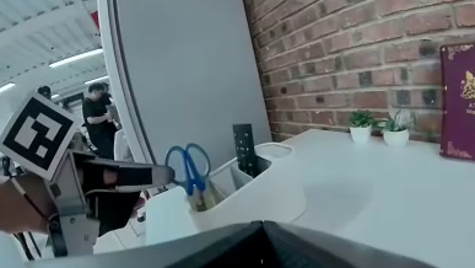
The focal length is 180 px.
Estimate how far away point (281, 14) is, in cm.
65.5
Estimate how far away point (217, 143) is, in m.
0.702
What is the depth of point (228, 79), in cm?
70.8
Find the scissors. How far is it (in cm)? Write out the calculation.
Location: (193, 178)
Endpoints: (180, 147), (202, 192)
Span in pixels = sqrt((202 - 180)^2 + (192 - 147)^2) = 50 px
Real span: about 7.3 cm
Depth = focal length * real span / span in pixels = 180 * 7.3 / 50 = 26.3 cm
